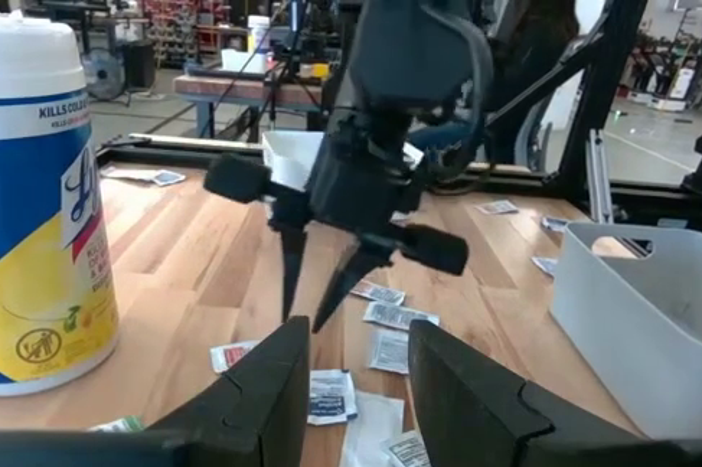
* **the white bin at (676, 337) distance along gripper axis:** 144 mm.
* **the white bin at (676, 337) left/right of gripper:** Right.
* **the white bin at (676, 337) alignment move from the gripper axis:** Right: 194 mm; down: 78 mm.
